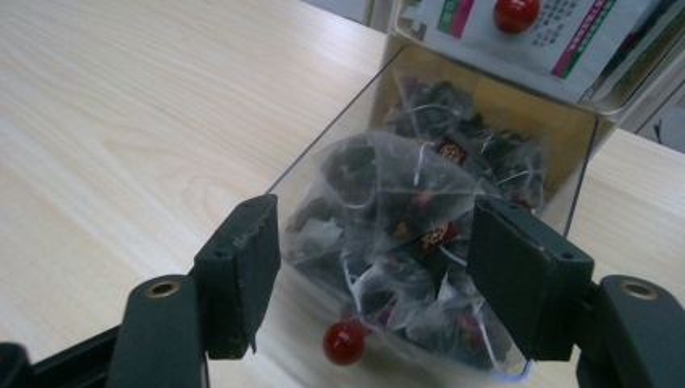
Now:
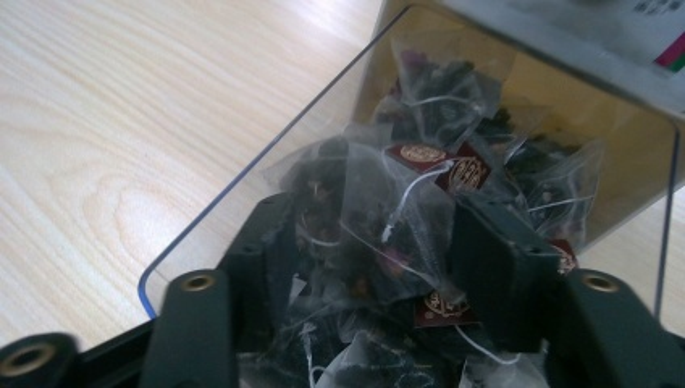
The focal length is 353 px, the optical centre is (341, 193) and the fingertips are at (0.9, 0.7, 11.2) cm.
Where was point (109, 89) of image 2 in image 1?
[188, 118]
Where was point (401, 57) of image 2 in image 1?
[400, 81]
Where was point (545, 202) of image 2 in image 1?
[510, 175]
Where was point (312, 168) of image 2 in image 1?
[343, 157]
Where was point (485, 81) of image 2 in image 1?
[459, 93]
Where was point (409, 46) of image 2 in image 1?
[405, 73]
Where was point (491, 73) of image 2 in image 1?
[463, 88]
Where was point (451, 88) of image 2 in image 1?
[435, 99]
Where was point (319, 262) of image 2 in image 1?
[350, 219]
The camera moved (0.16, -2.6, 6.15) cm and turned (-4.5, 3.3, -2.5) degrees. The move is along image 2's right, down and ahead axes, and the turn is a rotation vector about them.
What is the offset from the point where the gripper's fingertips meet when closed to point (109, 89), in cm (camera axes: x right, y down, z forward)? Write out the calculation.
Same point in image 1: (188, 118)
Lens distortion: small
Corrected for the turn = (188, 118) rotated by (4.5, -3.3, 2.5) degrees = (164, 79)
Shift in x = 164 − 109 = 55 px
Pixels from centre = 164 − 341 = -177 px
Depth = (focal length × move right − pixels from centre × move ahead) ÷ shift = (353 × 0.16 − (-177) × 6.15) ÷ 55 = (56.48 − (-1088.55)) ÷ 55 = 1145.03 ÷ 55 = 20.8 cm
Right of the camera ≈ -13.9 cm
Down from the camera ≈ -6.2 cm
From the fingertips = (right, down, depth) − fingertips = (-13.9, -6.2, 20.8) − (0.9, 0.7, 11.2) = (-14.8, -6.9, 9.6) cm
Would closing now pinch that exact spot? no
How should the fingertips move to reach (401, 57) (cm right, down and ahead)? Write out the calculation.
Same point in image 1: (400, 81)
Lens distortion: small
Corrected for the turn = (400, 81) rotated by (4.5, -3.3, 2.5) degrees = (386, 53)
Shift in x = 386 − 401 = -15 px
Pixels from centre = 386 − 341 = 45 px
Depth = (focal length × move right − pixels from centre × move ahead) ÷ shift = (353 × 0.16 − 45 × 6.15) ÷ (-15) = (56.48 − 276.75) ÷ (-15) = -220.27 ÷ (-15) = 14.7 cm
Right of the camera = (x − centre x) × depth ÷ focal length = (401 − 341) × 14.7 ÷ 353 = 2.5 cm
Down from the camera = (y − centre y) × depth ÷ focal length = (57 − 193) × 14.7 ÷ 353 = -5.7 cm
From the fingertips = (right, down, depth) − fingertips = (2.5, -5.7, 14.7) − (0.9, 0.7, 11.2) = (1.6, -6.4, 3.5) cm
Would closing now pinch that exact spot? no
